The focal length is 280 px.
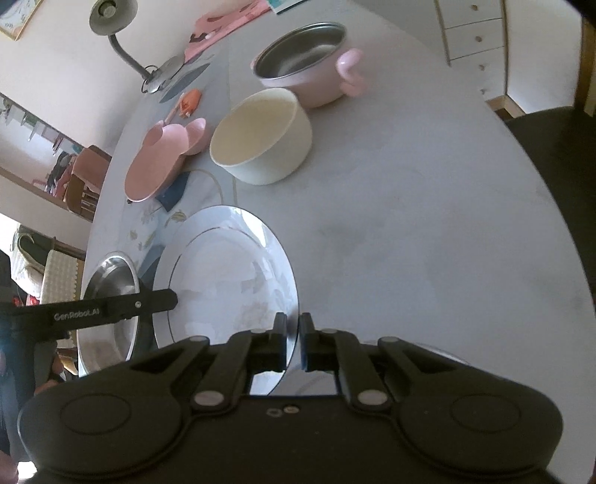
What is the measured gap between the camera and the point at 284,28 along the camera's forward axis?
0.456m

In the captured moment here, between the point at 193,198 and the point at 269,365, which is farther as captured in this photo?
the point at 193,198

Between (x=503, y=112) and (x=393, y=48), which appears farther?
(x=503, y=112)

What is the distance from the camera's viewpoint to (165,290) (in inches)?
7.80

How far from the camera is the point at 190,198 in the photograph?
1.217 feet

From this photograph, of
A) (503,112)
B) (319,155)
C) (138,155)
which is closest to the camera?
(319,155)

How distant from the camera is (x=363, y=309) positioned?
20.8 centimetres

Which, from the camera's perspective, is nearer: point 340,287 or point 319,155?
point 340,287

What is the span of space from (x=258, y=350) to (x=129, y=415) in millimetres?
53

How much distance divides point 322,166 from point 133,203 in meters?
0.391

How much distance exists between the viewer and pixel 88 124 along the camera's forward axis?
936 mm

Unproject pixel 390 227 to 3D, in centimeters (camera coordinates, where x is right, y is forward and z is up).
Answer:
(8.1, 21.9, 2.2)

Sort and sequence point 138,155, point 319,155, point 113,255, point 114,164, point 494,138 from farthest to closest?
point 114,164
point 138,155
point 113,255
point 319,155
point 494,138

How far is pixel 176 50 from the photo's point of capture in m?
0.789

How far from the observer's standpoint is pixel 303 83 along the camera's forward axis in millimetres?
251

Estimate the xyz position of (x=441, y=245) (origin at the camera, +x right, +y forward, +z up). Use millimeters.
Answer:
(115, 193, 6)

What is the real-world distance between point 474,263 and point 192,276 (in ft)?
0.701

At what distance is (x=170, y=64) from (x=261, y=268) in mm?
919

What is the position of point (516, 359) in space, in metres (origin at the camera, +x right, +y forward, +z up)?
(0.158, 0.138, -0.075)

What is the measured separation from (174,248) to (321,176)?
0.156 metres

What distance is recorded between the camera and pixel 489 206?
7.11 inches

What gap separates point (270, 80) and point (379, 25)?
0.250 metres

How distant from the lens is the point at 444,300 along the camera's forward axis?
180 millimetres
